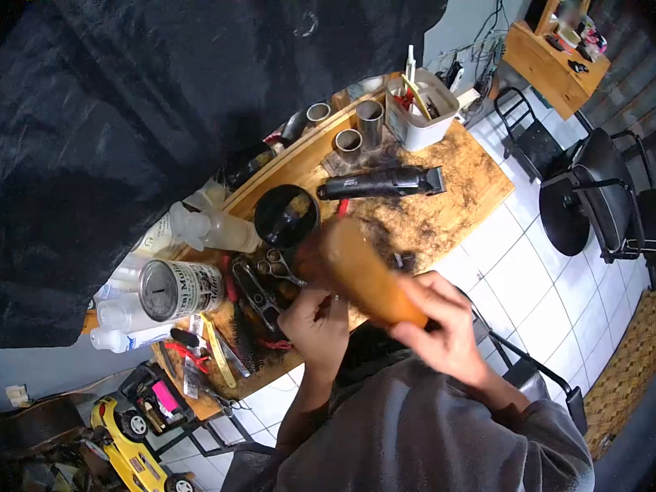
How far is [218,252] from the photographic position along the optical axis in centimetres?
42.5

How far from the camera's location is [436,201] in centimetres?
37.5

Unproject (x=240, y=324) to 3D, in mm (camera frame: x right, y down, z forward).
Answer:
(-146, 132, 389)

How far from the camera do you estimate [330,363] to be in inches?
9.99

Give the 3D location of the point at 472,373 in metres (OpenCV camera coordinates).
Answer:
(0.157, 0.138, 0.214)

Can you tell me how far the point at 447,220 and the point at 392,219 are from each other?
9.2 centimetres

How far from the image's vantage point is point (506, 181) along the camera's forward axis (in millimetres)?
360

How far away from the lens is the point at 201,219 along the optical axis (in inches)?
10.65

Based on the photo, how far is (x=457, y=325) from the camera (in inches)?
7.96

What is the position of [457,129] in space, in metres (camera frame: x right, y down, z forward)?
(0.236, -0.213, 0.379)

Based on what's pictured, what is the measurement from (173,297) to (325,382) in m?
0.220

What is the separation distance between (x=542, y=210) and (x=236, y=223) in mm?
1594

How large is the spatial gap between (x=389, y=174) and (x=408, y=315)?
0.717ft

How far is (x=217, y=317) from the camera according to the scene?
0.409m

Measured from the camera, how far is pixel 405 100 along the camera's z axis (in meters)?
0.300

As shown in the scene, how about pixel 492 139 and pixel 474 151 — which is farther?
pixel 492 139

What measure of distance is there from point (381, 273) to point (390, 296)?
0.024 m

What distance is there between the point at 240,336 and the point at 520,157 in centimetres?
160.8

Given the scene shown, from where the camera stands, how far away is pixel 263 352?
386 millimetres
